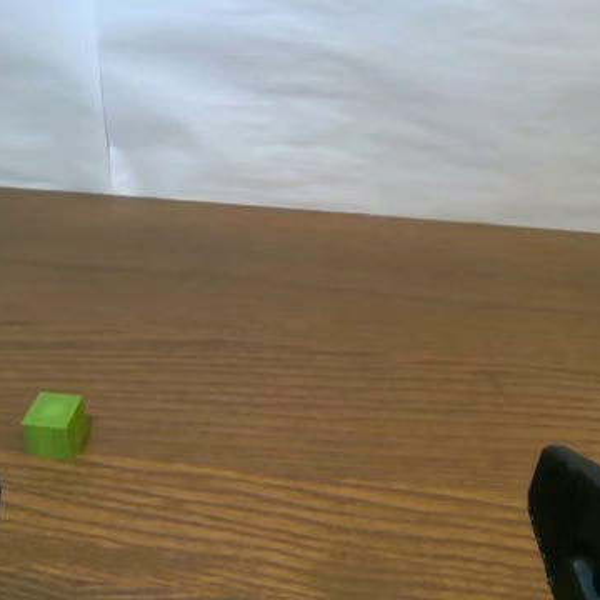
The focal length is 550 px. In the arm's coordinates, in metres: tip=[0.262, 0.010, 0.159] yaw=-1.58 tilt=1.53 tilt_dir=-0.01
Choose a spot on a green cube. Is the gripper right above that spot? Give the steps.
Green cube: pixel (54, 422)
Spot straight below the gripper: below the image
Error right in the image ≈ -0.112 m
Error up in the image ≈ 0.155 m
Image right, in the arm's axes = (cos(yaw), sin(yaw)) = (cos(-1.58), sin(-1.58)) = (-0.009, -1.000)
Image up, in the arm's axes = (-sin(yaw), cos(yaw)) = (1.000, -0.009)
Move = error right × image right + error up × image up = -0.112 × (-0.009, -1.000) + 0.155 × (1.000, -0.009) = (0.156, 0.111) m
Goal = tip + move = (0.262, 0.010) + (0.156, 0.111) = (0.418, 0.121) m
Length of the move = √(0.156² + 0.111²) = 0.191 m
Lined up (within 0.02 m)? 0.191 ≥ 0.02, so no
